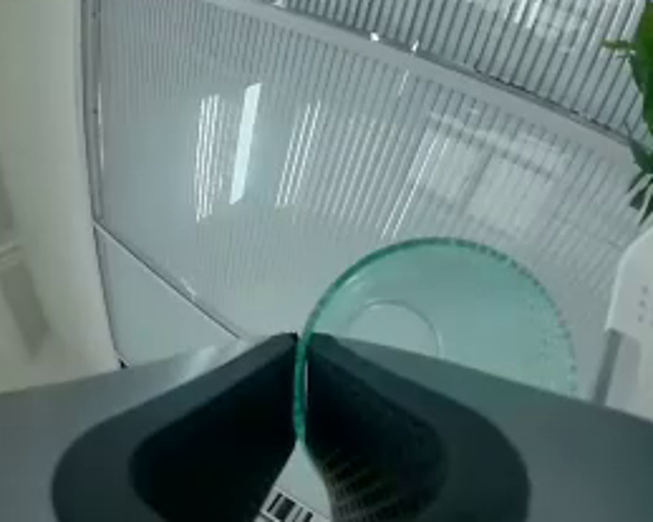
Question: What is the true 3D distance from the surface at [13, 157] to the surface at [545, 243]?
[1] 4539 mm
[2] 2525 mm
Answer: 2

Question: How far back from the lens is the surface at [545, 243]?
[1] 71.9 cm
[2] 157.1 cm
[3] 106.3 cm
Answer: 1

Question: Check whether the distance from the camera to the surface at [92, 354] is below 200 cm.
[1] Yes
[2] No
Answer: 2

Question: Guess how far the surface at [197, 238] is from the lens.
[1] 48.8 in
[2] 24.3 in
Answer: 1

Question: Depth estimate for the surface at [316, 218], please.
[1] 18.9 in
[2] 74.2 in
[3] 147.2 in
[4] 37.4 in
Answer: 4

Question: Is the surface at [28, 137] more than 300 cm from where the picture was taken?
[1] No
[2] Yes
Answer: 1

